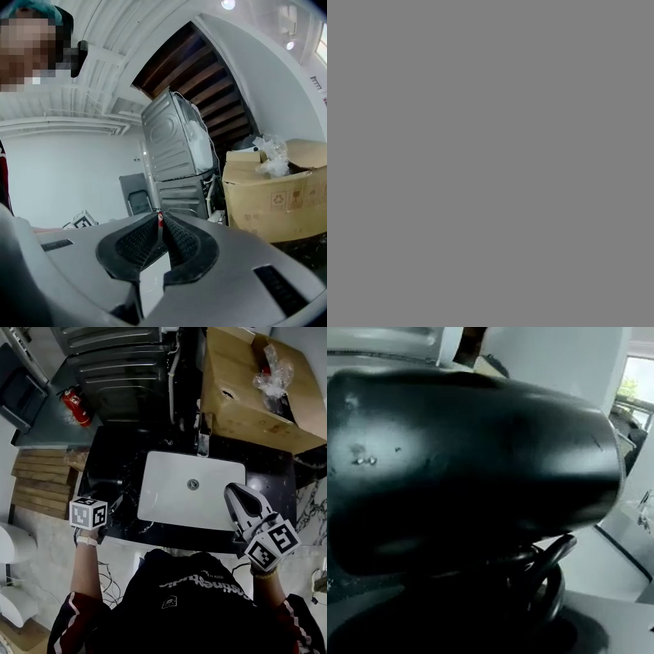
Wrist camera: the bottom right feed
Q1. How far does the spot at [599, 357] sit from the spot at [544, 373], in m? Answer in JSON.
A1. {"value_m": 0.429}

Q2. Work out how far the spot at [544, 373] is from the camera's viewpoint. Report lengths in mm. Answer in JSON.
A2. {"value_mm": 1163}

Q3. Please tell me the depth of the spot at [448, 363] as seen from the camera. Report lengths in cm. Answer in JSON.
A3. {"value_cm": 58.8}

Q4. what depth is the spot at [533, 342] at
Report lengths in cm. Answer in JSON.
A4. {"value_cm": 122.6}

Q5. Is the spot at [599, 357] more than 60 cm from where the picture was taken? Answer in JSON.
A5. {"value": true}

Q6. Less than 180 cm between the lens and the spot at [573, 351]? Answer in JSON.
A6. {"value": true}

